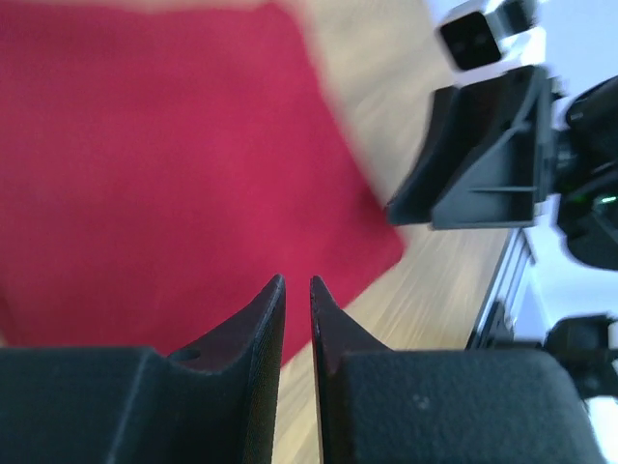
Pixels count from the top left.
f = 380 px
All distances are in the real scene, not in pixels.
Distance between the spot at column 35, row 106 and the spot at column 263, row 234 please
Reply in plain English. Measured in 3D, the distance from the spot at column 35, row 106 to the spot at column 263, row 234 is 14.1 cm.
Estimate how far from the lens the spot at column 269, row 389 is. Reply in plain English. The distance between the lens and the spot at column 269, row 389 is 10.0 cm.
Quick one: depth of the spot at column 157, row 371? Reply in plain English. The distance from the camera to the spot at column 157, row 371 is 3.9 cm.
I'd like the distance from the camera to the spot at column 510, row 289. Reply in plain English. The distance from the camera to the spot at column 510, row 289 is 61.7 cm.
